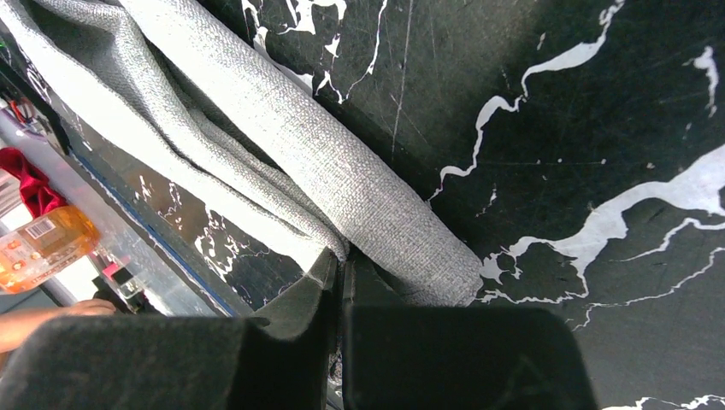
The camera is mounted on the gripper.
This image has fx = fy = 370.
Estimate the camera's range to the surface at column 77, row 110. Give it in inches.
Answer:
Its depth is about 6.4 inches.
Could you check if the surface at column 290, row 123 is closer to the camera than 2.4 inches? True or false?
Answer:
false
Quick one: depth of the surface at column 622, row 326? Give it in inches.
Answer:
Its depth is about 4.0 inches.
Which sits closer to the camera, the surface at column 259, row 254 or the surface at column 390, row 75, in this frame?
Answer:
Should be the surface at column 390, row 75.
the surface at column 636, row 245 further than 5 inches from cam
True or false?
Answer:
false
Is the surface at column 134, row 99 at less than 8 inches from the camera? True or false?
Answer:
true
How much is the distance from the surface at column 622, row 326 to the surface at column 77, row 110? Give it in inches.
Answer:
That's roughly 8.7 inches.
